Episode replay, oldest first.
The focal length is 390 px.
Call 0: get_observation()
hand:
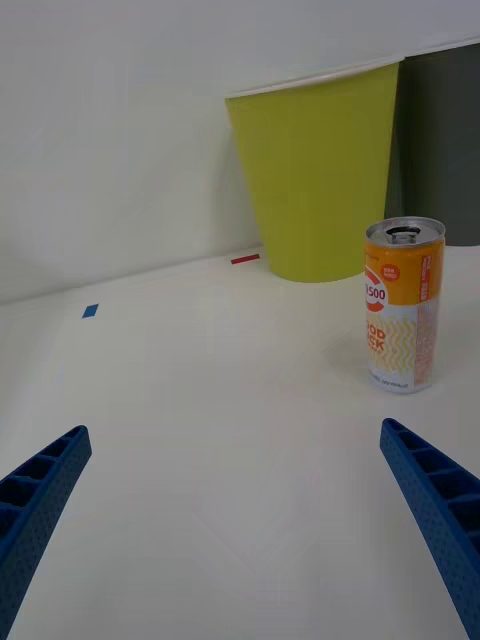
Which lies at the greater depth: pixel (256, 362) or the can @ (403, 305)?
Pixel (256, 362)
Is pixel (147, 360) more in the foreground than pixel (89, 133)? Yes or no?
Yes
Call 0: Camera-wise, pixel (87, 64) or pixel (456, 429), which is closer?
Pixel (456, 429)
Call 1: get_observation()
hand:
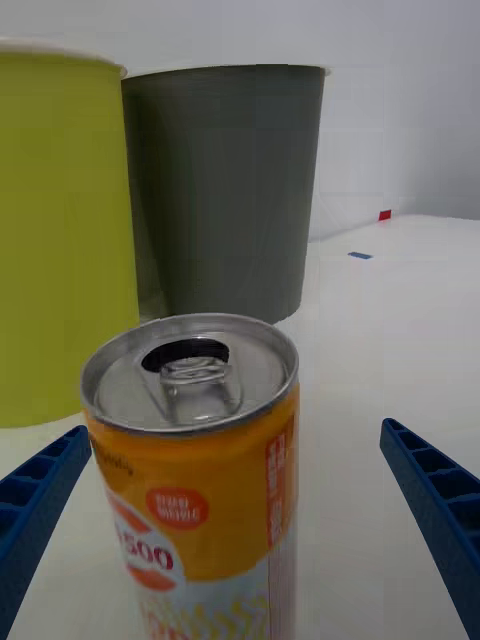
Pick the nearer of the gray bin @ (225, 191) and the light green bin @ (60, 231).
The light green bin
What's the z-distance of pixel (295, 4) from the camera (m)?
Approx. 0.514 m
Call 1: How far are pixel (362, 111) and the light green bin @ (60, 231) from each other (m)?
Approx. 0.603 m
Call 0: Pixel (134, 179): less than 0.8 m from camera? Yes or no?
Yes
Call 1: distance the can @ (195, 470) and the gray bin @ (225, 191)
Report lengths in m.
Approx. 0.292 m
